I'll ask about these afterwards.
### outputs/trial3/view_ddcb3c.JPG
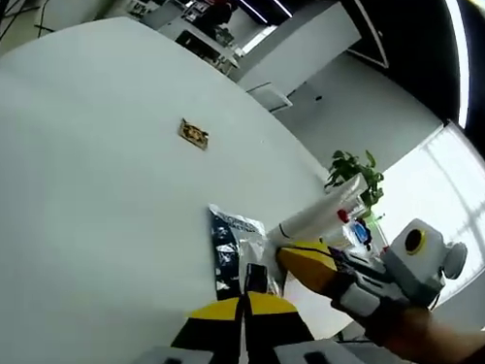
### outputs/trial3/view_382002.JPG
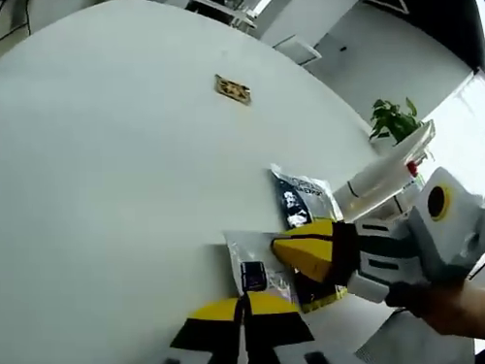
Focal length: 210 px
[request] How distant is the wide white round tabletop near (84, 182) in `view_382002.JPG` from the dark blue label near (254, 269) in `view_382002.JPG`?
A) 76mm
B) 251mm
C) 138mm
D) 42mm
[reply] C
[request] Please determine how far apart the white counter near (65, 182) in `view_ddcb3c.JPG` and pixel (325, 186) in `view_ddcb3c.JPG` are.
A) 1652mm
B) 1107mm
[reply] B
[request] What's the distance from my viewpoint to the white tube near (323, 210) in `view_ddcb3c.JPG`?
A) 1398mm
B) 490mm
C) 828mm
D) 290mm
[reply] D
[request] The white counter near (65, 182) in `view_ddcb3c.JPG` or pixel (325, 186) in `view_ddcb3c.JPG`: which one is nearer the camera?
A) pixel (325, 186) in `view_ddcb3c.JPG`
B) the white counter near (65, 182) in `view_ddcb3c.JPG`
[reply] B
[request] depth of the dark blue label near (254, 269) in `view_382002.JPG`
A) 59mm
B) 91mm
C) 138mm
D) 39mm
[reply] C
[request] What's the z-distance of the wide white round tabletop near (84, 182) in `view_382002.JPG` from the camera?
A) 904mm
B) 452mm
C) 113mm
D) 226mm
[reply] C
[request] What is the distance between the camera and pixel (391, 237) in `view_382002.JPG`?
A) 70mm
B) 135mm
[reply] B
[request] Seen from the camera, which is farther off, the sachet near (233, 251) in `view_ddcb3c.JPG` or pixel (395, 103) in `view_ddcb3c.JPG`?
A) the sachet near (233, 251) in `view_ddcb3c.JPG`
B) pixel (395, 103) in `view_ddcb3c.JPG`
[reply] B
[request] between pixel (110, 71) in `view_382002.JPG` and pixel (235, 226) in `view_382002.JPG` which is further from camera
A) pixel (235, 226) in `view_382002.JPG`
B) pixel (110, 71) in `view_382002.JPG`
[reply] B
